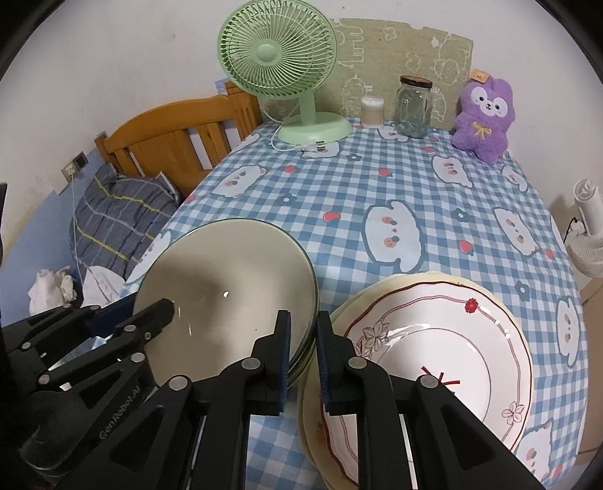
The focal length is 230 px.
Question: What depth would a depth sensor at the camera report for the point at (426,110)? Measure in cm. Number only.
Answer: 39.4

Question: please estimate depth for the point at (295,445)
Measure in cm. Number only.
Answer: 14.1

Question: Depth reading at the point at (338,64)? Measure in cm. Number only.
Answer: 44.1

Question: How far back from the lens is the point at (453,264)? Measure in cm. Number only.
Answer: 23.5

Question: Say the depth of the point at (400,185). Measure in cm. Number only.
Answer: 33.8

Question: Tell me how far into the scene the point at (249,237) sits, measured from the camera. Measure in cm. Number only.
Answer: 16.5

